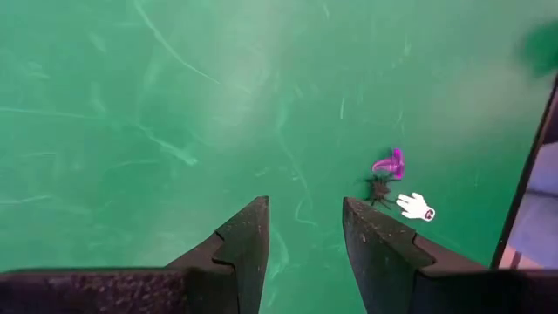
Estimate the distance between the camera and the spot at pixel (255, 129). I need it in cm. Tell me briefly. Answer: Close to 18.3 cm.
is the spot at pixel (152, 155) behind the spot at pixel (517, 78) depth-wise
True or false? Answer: false
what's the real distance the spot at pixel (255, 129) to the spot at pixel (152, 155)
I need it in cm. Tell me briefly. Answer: About 6.4 cm apart.
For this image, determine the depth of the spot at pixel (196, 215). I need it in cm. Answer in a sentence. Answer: That's 17.8 cm.
